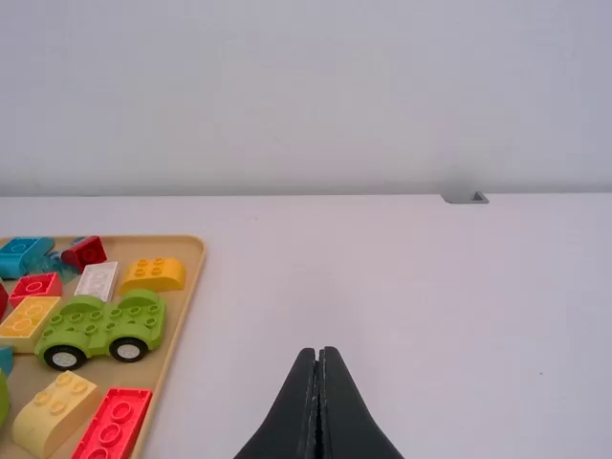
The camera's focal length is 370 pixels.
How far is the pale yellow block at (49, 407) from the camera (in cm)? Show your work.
True size ≈ 3.7 cm
Edge pixels: (36, 395), (73, 431)
Size in the image = √((73 - 36)² + (431 - 395)²) = 52 px
Distance = focal length · true size / size in the image = 370 · 3.7 / 52 = 26.3 cm
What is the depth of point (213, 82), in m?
0.501
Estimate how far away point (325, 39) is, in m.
0.482
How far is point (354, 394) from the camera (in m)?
0.067
